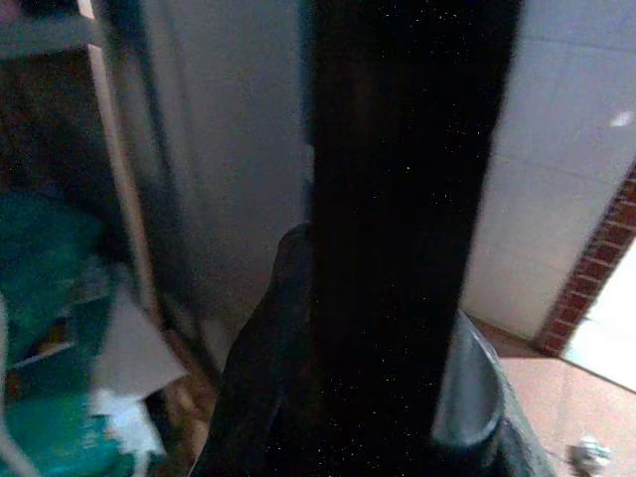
farther from camera: the spot at pixel (569, 439) or the spot at pixel (105, 335)?
The spot at pixel (569, 439) is deeper.
Along the viewing direction, how far away is the spot at pixel (526, 191)? Roughly is fine.
I'd estimate 89 cm.
I need to know which of the spot at pixel (568, 278) and the spot at pixel (125, 398) is farther from the camera.
Probably the spot at pixel (568, 278).
